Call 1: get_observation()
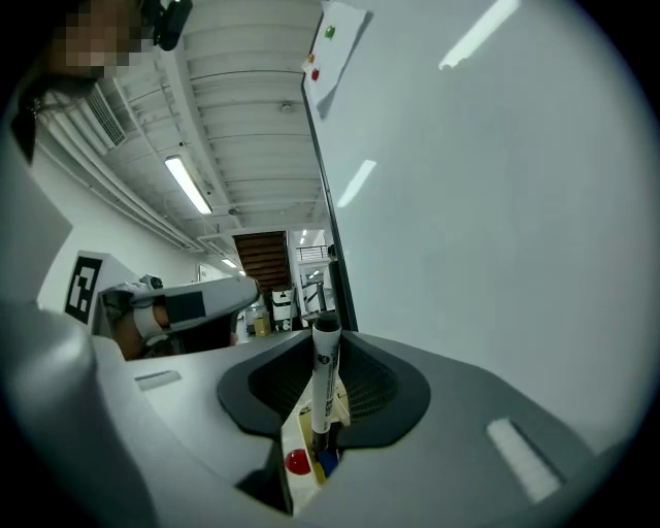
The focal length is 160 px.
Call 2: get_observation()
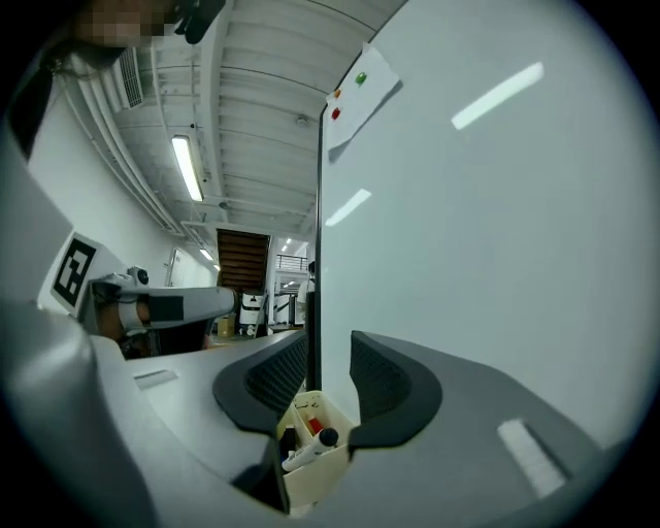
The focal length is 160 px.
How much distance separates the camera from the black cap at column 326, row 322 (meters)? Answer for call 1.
About 0.095 m.
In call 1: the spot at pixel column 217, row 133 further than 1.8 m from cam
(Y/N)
N.
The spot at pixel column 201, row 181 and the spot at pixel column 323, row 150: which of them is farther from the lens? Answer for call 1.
The spot at pixel column 201, row 181.
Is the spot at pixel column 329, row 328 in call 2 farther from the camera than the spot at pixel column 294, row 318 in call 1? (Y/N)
N.
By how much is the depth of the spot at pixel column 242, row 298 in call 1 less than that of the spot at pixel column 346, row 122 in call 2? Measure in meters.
0.081 m.
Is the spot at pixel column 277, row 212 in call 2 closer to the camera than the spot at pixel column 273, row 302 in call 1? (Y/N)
Y.
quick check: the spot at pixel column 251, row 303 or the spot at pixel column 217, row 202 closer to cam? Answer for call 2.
The spot at pixel column 217, row 202.
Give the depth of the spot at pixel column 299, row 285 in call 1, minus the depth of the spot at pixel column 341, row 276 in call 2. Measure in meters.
2.458 m.
